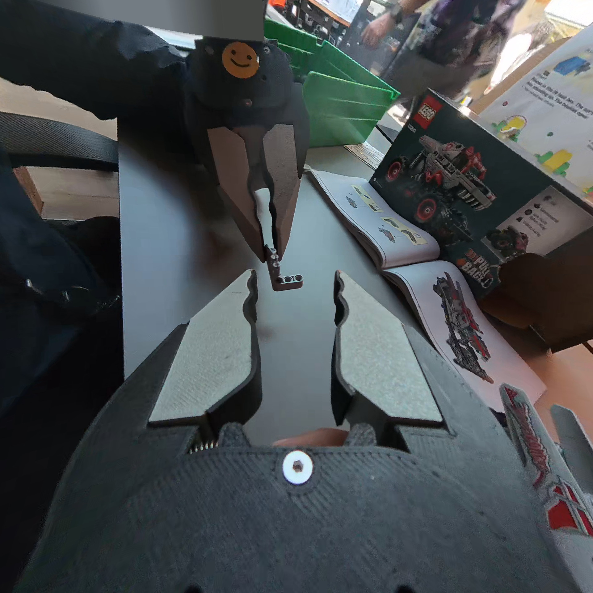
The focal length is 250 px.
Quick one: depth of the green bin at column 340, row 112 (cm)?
Around 40.8 cm.
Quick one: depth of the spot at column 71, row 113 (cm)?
Around 136.1 cm.
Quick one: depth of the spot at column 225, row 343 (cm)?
Around 8.4 cm.
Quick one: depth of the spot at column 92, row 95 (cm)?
Around 25.6 cm.
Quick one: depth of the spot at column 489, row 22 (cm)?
Around 103.7 cm.
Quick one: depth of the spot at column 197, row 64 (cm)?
Around 17.5 cm.
